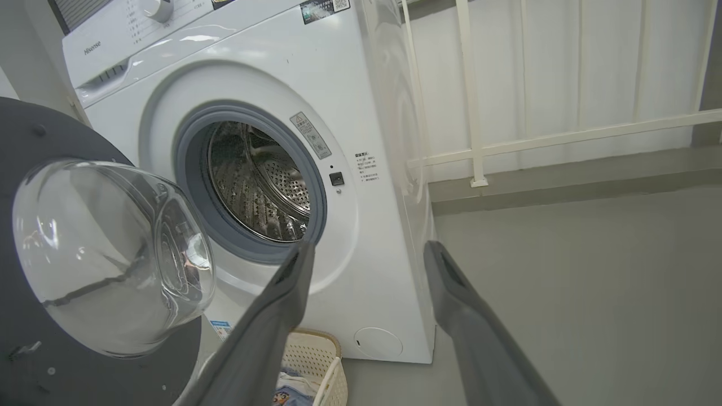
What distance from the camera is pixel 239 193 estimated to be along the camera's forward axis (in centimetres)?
68.7

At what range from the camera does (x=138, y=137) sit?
1.672ft

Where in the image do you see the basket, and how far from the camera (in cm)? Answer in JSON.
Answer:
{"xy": [316, 354], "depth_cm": 59.5}

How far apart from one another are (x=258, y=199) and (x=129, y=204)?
0.388m

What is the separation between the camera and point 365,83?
14.24 inches

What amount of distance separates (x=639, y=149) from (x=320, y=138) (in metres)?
1.227

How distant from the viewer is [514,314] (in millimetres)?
632

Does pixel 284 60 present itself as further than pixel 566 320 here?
No

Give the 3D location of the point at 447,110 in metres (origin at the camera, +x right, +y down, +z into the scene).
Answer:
(0.342, -0.351, 1.093)

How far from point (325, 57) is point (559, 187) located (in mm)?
959

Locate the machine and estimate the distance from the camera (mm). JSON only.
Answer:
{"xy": [361, 198], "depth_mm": 432}

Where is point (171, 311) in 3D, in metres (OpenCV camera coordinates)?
(-0.251, 0.148, 0.365)

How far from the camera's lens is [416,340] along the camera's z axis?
535 millimetres

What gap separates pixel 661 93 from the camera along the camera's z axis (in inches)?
33.99

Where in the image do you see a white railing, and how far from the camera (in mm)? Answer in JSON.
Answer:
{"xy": [564, 135], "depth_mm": 987}

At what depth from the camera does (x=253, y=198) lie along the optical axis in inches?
28.73

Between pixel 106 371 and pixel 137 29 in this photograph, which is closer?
pixel 106 371

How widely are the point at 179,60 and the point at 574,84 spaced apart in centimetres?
115.4

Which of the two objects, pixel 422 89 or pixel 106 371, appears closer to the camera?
pixel 106 371

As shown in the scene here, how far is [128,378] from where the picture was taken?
329 millimetres

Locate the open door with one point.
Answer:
[67,282]
